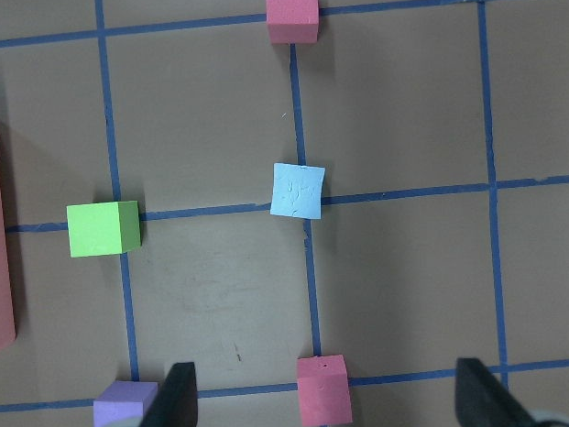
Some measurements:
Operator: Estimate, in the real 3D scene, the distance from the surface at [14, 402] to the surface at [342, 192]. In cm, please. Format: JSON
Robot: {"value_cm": 51.0}
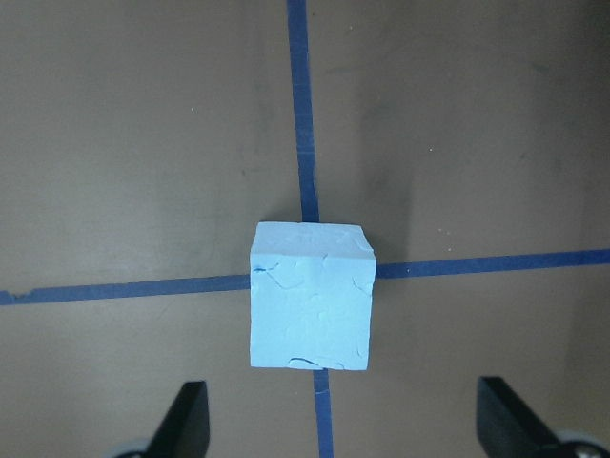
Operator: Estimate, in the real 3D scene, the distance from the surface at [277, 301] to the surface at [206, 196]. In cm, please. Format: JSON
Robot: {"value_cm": 8.3}
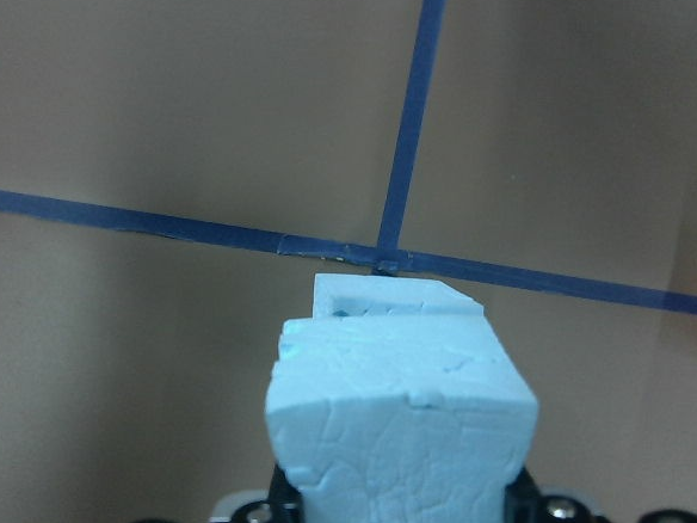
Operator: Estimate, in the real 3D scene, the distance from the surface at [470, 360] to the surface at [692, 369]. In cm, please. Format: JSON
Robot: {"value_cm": 22.5}
